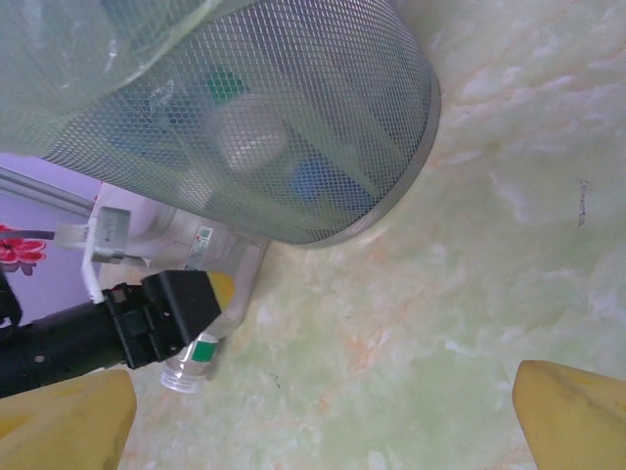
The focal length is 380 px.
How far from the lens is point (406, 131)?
264mm

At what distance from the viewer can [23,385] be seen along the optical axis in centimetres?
23.6

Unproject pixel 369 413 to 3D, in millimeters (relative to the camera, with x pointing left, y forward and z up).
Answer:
(-35, 251, -118)

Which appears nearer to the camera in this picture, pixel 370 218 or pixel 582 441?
pixel 582 441

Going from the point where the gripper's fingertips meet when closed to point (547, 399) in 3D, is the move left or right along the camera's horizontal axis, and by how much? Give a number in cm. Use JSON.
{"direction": "right", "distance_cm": 4.7}

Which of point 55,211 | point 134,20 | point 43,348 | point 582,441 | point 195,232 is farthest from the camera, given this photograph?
point 55,211

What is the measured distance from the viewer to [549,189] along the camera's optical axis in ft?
0.726

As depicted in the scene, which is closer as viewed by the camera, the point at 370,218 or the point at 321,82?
the point at 321,82

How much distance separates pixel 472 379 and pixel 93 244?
28.5 cm

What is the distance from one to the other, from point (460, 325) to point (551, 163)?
0.111 meters

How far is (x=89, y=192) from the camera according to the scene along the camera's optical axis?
759 millimetres

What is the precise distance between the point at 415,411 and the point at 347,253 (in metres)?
0.128

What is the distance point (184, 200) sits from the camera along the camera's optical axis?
10.03 inches

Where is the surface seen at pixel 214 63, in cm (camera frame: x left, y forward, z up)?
(4.6, 17.3, 7.9)

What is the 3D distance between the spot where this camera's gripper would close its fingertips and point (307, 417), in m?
0.215

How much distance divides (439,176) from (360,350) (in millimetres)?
137

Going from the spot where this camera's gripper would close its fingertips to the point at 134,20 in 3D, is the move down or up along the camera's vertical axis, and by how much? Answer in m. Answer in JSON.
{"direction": "up", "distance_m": 0.117}

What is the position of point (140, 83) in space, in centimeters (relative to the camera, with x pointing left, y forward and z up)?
(7.6, 16.4, 6.6)

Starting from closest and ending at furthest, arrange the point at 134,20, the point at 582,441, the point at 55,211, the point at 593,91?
the point at 582,441 < the point at 134,20 < the point at 593,91 < the point at 55,211

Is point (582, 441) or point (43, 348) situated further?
point (43, 348)

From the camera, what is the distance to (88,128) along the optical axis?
0.178 metres

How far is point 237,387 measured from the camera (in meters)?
0.348

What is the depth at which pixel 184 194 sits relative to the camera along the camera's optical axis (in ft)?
0.809

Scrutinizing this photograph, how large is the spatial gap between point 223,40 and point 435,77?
19.4 centimetres

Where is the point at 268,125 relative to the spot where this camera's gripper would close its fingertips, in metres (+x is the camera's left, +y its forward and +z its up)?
(0.027, 0.114, 0.096)

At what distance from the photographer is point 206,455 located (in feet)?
1.130

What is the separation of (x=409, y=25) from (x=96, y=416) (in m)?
0.384
